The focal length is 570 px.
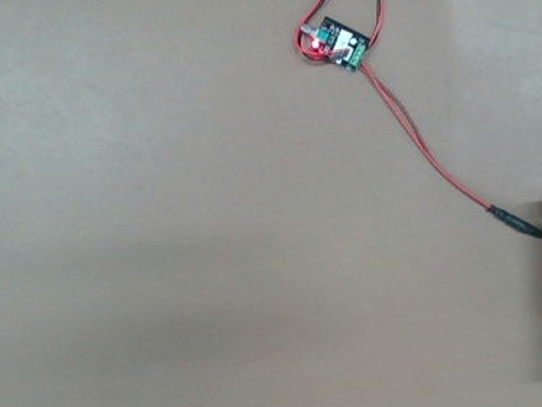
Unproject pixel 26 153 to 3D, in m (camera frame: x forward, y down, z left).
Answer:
(0.618, -0.051, 0.250)

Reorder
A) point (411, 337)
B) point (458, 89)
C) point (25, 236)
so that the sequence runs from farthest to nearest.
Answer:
1. point (25, 236)
2. point (411, 337)
3. point (458, 89)

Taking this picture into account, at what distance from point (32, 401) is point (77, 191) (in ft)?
0.803

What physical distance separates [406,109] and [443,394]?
298 mm

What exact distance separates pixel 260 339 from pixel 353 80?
28.3 centimetres

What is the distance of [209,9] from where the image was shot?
1.862 ft

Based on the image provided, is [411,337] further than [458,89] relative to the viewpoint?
Yes

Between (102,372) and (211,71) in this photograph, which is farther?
(102,372)

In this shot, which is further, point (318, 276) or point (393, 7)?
point (318, 276)

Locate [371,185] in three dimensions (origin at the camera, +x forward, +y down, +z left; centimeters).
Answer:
(55.9, -1.8, -10.1)

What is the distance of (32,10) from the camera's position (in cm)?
59.9

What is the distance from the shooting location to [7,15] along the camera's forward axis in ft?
1.981

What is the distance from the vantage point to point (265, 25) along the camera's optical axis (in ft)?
1.836

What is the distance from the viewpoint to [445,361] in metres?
0.564

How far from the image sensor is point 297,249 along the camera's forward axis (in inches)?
22.81

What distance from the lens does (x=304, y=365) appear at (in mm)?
592

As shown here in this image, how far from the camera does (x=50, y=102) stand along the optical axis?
1.992 ft

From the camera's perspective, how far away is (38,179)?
0.619m

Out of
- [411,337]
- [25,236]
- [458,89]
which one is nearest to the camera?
[458,89]

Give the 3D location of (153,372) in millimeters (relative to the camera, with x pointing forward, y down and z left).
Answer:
(622, 184, 126)

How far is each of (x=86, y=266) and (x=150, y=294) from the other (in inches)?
2.91

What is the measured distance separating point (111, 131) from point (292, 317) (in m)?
0.267

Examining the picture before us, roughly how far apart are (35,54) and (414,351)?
491 mm
